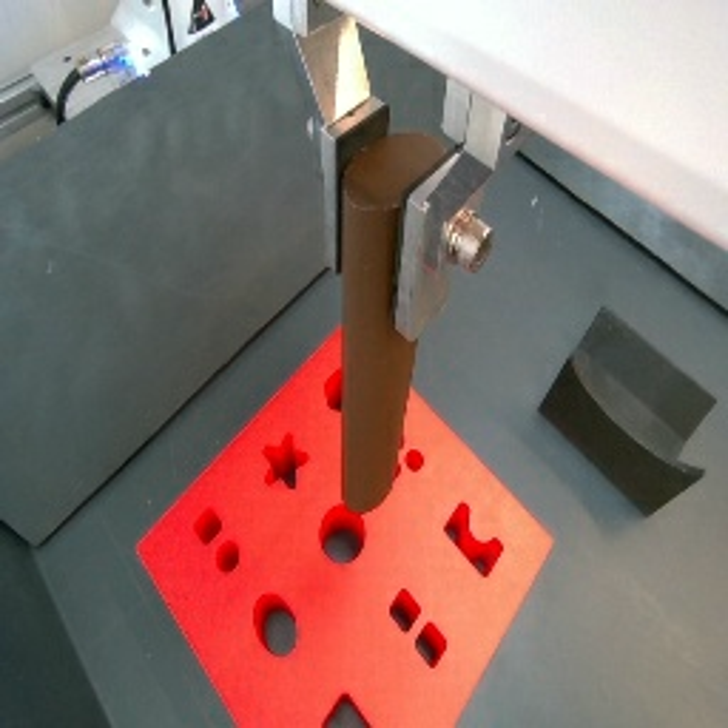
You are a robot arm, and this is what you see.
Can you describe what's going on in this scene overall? A robot gripper is working above a flat board with variously shaped holes cut through it, which rests on a dark grey surface. A dark block with a curved cut-out sits off to the right, and a grey panel stands on the left. Some white equipment with a cable is visible in the top left corner.
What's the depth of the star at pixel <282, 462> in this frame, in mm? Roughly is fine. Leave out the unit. 388
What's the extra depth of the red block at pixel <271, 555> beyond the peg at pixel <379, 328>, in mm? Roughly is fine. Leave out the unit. 179
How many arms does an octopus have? Eight
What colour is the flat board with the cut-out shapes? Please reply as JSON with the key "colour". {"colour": "red"}
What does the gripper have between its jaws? A brown cylindrical peg
